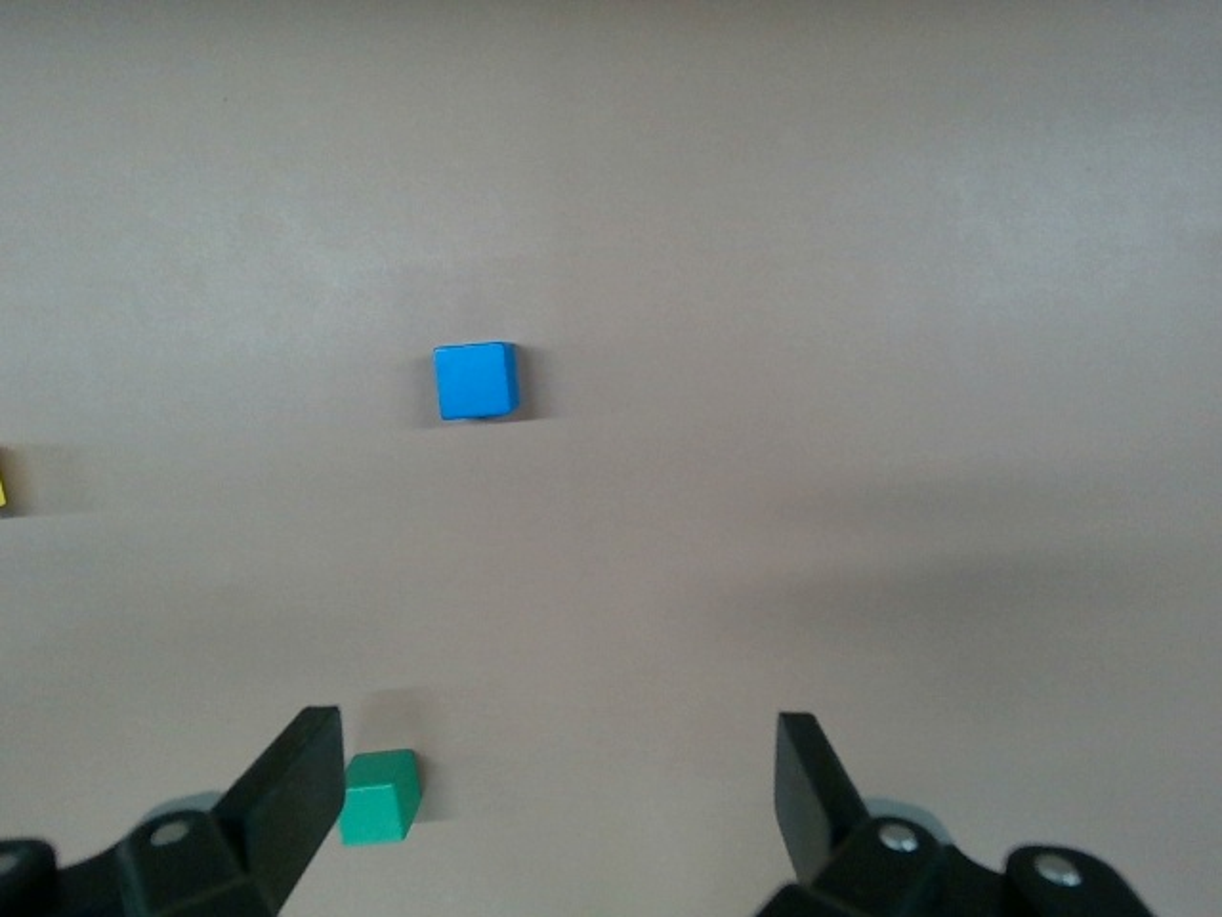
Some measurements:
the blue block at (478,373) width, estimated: 0.05 m
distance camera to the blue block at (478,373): 0.50 m
